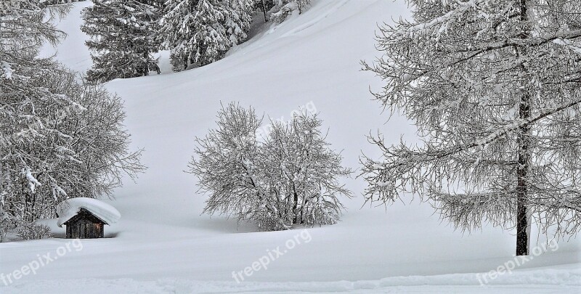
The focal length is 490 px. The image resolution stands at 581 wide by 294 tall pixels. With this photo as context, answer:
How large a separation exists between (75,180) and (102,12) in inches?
757

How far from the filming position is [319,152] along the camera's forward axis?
55.0 feet

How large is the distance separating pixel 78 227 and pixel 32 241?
6.68ft

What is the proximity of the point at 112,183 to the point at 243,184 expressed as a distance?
6866 millimetres

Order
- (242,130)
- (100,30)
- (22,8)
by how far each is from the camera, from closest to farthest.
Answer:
(22,8) < (242,130) < (100,30)

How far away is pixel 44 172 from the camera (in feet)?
43.5

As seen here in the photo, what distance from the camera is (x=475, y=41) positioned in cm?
693

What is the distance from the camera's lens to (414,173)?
23.4ft

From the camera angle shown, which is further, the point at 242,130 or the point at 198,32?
the point at 198,32

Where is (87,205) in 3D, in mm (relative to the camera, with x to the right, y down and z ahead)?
(-6235, 1807, 15055)

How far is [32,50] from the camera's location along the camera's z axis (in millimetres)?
14875

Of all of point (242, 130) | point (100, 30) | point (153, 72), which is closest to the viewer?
point (242, 130)

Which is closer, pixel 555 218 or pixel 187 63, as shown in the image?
pixel 555 218

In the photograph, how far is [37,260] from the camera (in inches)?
411

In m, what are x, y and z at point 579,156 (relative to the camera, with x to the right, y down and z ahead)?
(4.22, 0.14, 7.17)

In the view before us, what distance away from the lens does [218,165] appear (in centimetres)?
1650

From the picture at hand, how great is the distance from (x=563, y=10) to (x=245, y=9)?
32.1 metres

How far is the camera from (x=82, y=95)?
20.1 metres

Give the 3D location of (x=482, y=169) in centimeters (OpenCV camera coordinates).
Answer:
(315, 37, 803)

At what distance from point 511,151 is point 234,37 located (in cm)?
3079

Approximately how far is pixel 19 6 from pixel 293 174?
912 cm

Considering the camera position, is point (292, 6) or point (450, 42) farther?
point (292, 6)

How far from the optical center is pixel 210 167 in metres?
16.7
